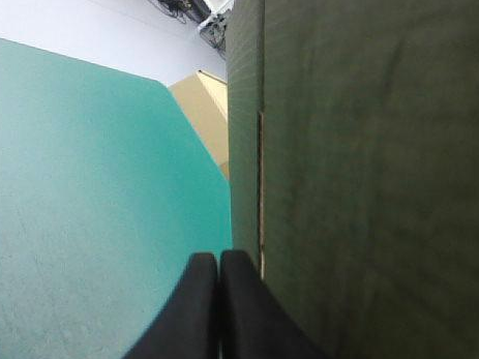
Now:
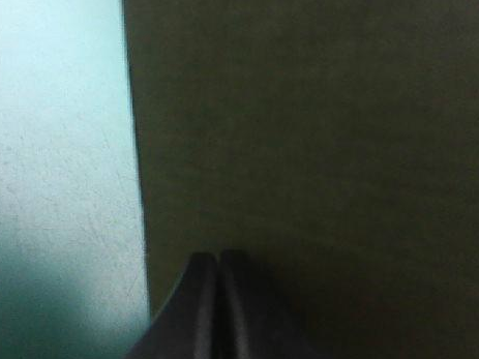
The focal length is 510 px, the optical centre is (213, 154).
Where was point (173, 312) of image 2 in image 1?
on the gripper
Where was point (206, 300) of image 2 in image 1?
on the gripper
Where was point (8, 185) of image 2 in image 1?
out of view
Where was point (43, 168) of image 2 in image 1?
out of view
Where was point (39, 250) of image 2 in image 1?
out of view
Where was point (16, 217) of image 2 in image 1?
out of view
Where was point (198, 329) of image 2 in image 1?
on the gripper
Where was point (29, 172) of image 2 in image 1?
out of view
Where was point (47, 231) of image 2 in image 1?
out of view
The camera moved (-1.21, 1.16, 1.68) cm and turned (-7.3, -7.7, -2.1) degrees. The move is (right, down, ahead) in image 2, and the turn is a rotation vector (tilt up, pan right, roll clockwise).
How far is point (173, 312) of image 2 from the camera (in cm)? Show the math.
In image 1: it moves with the camera, so can't triangulate
Estimated depth: about 8.8 cm
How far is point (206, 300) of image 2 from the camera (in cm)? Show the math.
In image 1: it moves with the camera, so can't triangulate
Estimated depth: about 9.2 cm
